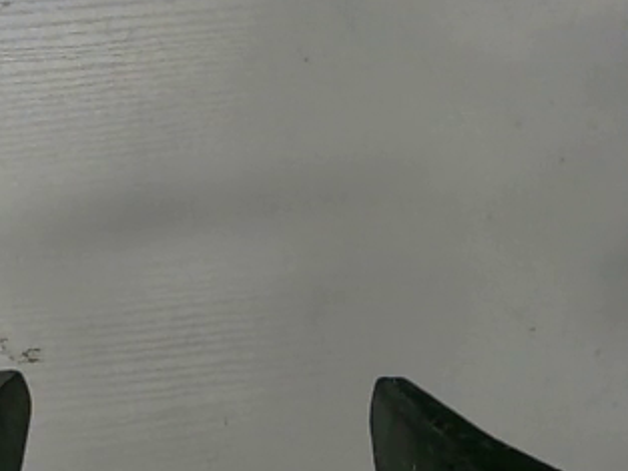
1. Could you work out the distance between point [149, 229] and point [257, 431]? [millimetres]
95
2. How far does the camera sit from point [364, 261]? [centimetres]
32.4
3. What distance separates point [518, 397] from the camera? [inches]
13.8
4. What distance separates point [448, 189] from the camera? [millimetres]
331
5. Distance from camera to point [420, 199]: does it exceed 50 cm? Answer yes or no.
no
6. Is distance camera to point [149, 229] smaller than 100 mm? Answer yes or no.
no
